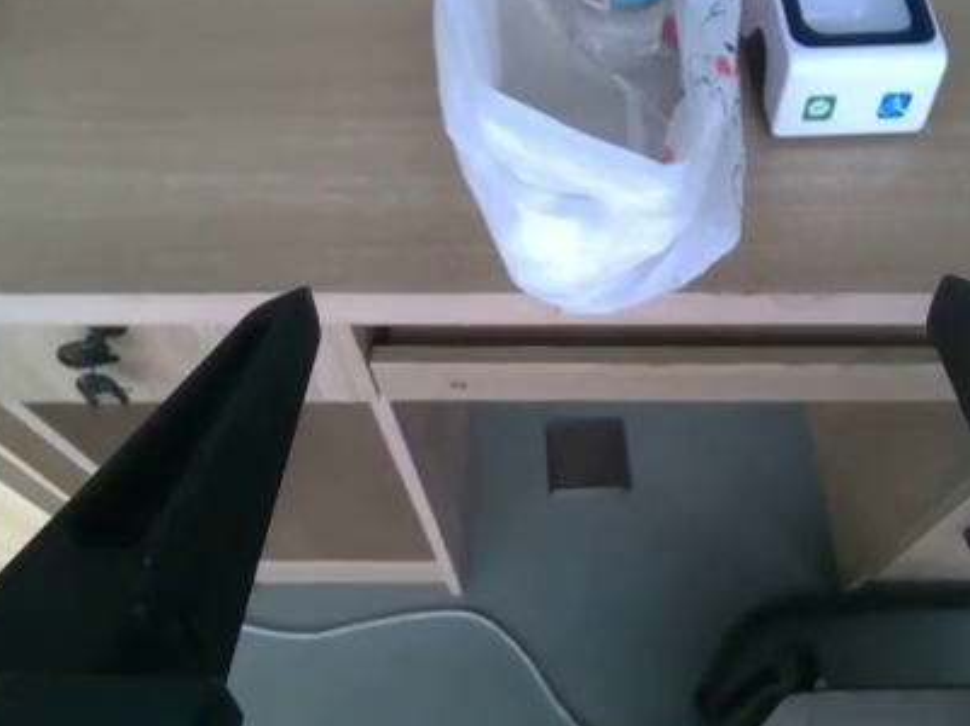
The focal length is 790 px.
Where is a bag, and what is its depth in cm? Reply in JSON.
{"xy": [596, 160], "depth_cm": 32.0}
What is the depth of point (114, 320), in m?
0.424
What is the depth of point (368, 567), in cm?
95.7
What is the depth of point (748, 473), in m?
1.115
